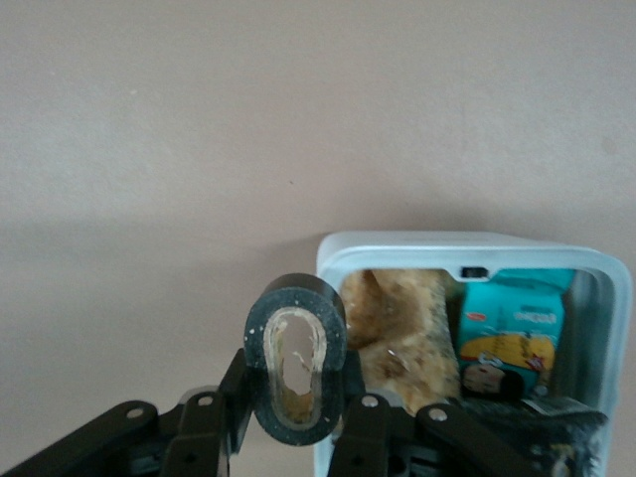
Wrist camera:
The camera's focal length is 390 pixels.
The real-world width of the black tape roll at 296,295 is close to four centimetres.
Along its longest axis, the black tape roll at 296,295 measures six centimetres.
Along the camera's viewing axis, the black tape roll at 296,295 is fourteen centimetres out.
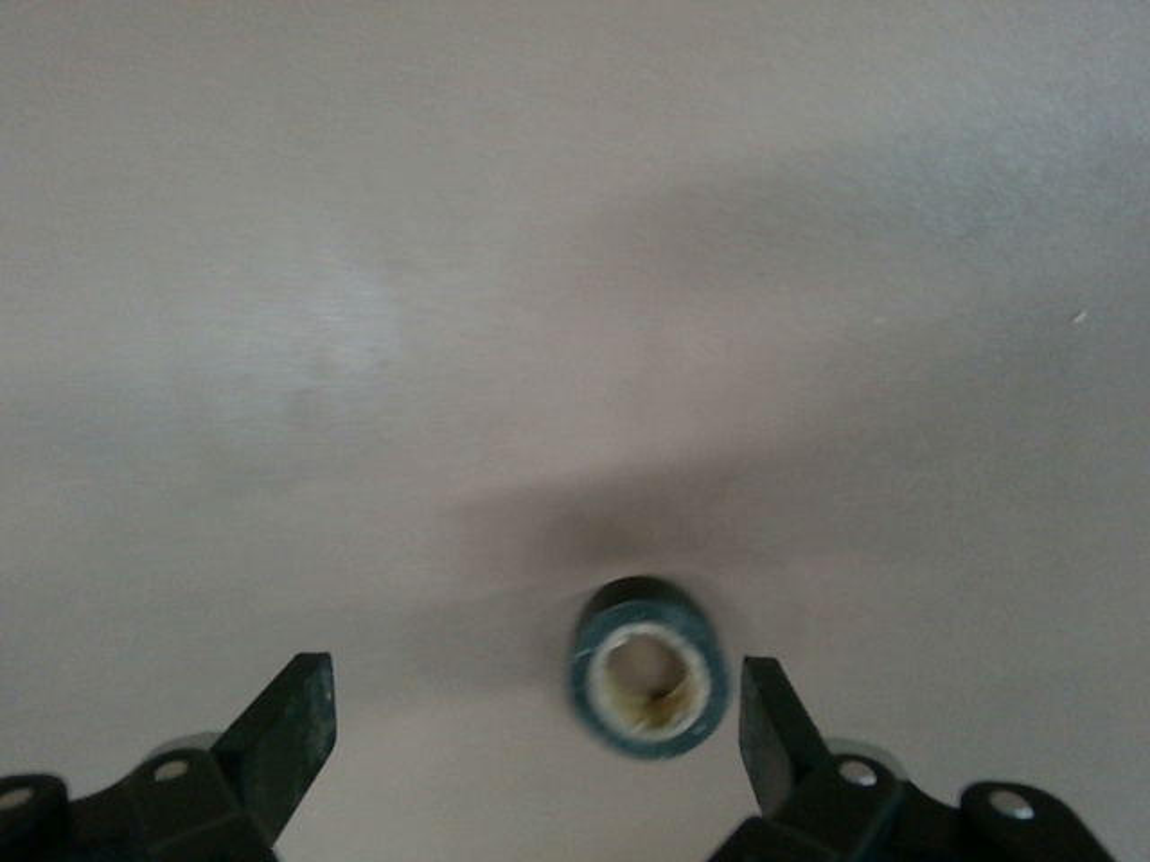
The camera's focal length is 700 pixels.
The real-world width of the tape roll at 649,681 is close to five centimetres.
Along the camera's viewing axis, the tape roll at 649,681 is twenty-two centimetres out.
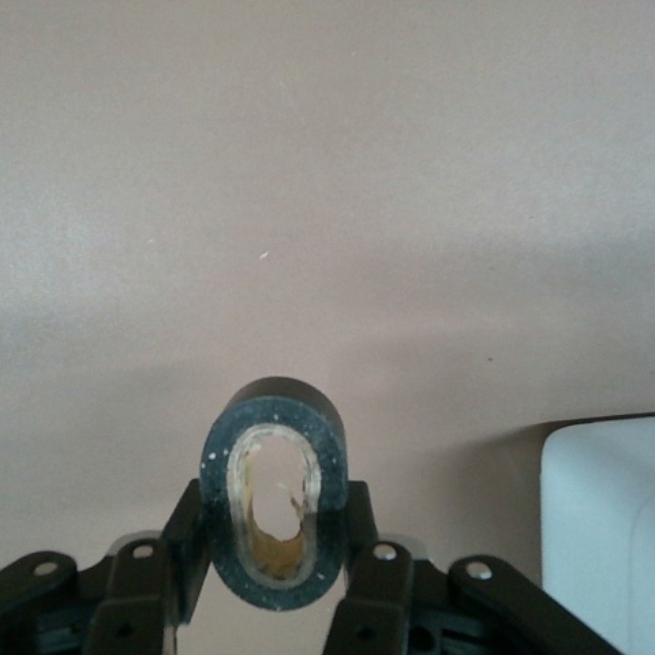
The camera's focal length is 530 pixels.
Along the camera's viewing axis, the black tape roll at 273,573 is fourteen centimetres out.
